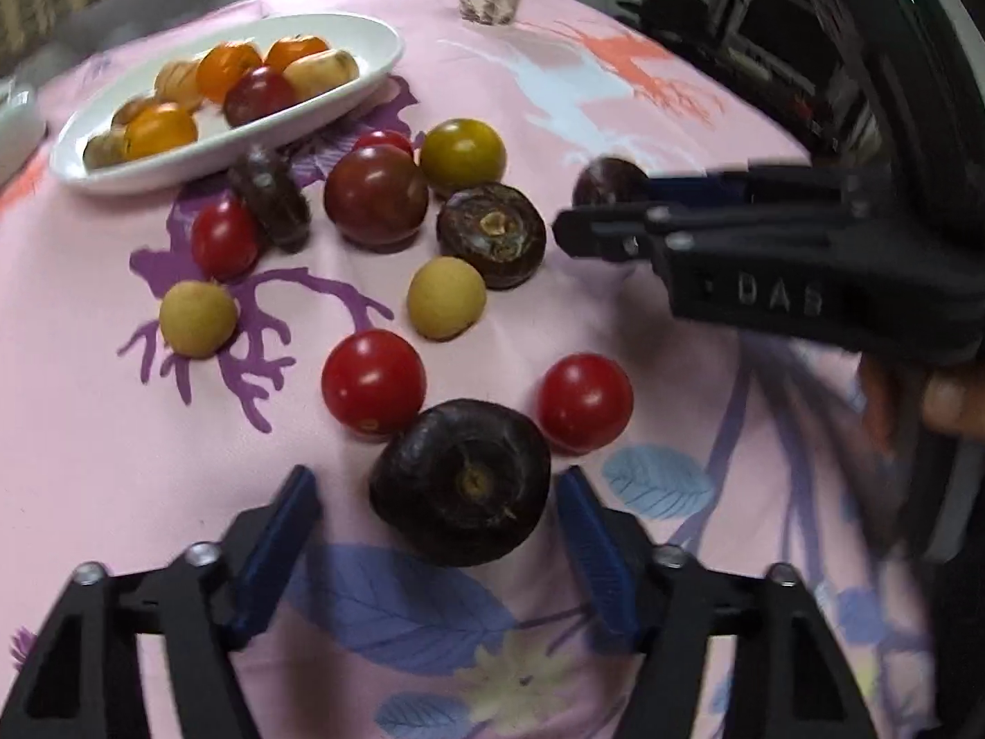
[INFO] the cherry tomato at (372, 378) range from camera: 11.2 cm
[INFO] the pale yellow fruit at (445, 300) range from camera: 13.6 cm
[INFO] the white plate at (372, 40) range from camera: 24.8 cm
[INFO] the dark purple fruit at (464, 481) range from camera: 10.4 cm
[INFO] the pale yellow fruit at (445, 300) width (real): 2.8 cm
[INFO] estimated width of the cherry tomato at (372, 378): 2.9 cm
